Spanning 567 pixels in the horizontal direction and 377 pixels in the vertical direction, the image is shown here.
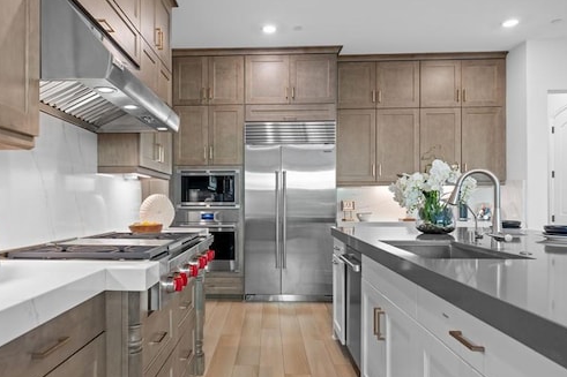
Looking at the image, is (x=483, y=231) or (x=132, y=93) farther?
(x=483, y=231)

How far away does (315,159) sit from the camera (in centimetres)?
465

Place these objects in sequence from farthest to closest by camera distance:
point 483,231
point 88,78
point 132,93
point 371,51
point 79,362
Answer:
point 371,51
point 483,231
point 132,93
point 88,78
point 79,362

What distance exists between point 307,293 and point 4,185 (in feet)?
11.4

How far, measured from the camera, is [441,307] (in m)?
1.21

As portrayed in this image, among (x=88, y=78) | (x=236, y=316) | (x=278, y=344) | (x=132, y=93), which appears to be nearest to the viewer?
(x=88, y=78)

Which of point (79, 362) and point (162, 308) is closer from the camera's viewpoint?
point (79, 362)

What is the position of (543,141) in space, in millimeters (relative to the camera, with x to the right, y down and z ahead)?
(2712, -490, 4678)

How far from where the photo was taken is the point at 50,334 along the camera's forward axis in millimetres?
961

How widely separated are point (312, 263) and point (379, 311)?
2696mm

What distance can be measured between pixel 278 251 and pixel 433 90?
261 cm

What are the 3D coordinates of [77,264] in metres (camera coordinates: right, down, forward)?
(-0.71, 0.26, 1.39)

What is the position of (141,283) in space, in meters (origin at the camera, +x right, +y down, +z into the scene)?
(-0.46, 0.30, 1.31)

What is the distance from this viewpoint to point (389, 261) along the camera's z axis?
1622mm

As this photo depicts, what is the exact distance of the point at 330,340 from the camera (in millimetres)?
3292

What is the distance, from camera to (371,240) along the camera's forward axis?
7.22 ft

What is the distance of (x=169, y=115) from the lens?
2.50 m

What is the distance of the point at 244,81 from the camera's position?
477 cm

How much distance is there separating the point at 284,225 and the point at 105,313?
3.36m

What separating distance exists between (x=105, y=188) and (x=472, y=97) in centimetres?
424

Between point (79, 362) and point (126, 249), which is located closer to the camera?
point (79, 362)

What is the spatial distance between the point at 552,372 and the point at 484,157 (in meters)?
4.78

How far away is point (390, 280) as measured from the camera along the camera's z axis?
5.71 ft
